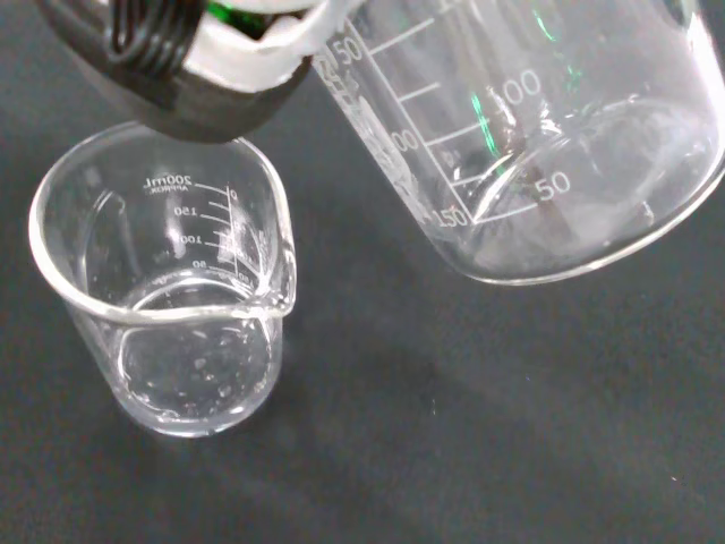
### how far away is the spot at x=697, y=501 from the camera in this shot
Estimated at 26.9 cm.

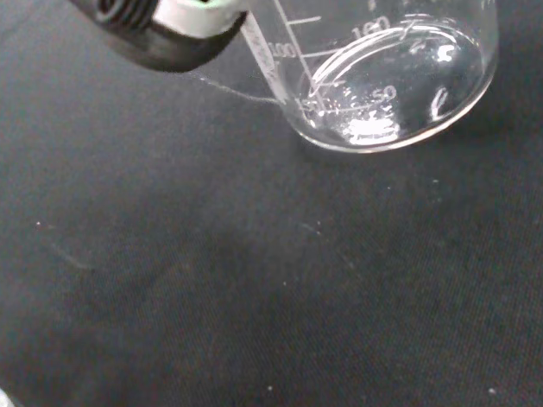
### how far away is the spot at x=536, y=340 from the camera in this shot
Estimated at 10.2 cm.

